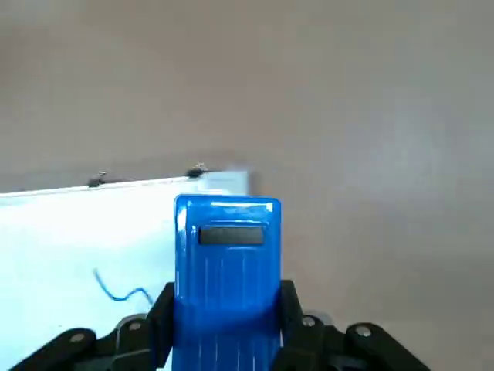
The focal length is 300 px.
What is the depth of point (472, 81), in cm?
29.6
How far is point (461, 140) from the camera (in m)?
0.29
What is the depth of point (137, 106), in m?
0.35
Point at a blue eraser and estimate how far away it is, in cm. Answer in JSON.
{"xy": [227, 235], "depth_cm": 13.6}
